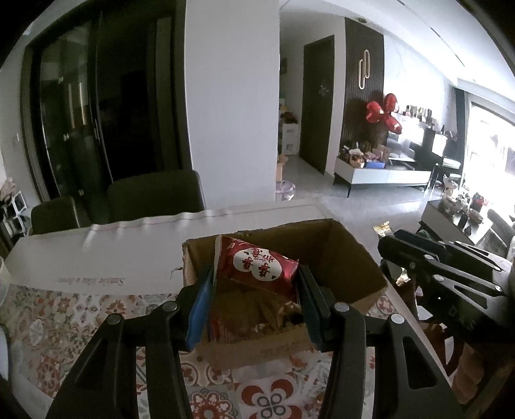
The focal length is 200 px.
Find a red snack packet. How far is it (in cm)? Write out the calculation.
Location: (247, 264)
Opposite edges: (215, 254), (293, 277)
Size in the image = √((293 - 215)² + (277 - 254)²) = 81 px
Real size ≈ 4.6 cm
Depth = focal length · real size / size in the image = 200 · 4.6 / 81 = 11.4 cm
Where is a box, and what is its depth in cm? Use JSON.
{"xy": [340, 264], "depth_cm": 29.0}
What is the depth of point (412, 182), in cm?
229.6
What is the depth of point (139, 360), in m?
0.225
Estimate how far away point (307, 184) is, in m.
2.460
